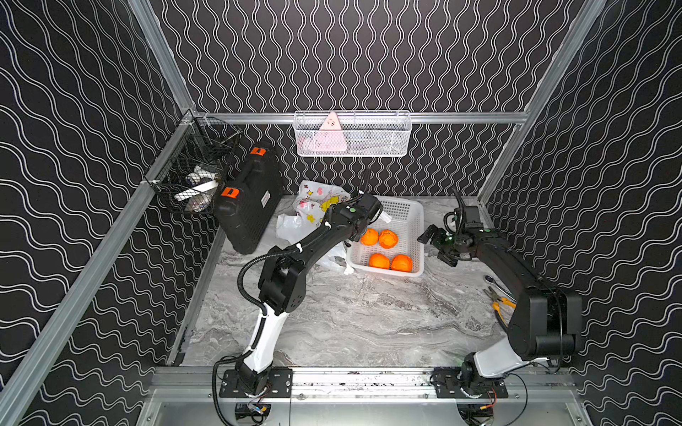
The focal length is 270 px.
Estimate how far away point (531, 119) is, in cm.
94.0
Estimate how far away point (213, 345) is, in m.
0.830
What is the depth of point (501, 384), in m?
0.754
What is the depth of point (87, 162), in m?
0.559
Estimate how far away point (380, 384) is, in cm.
77.2
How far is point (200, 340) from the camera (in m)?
0.840
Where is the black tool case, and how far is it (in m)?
(245, 208), 0.898 m
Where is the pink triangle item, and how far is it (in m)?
(330, 137), 0.880 m
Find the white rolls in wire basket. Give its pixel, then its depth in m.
(202, 183), 0.768 m
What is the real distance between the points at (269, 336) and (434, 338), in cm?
52.9
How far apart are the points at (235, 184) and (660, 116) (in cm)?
107.6
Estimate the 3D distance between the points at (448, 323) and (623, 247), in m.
0.480
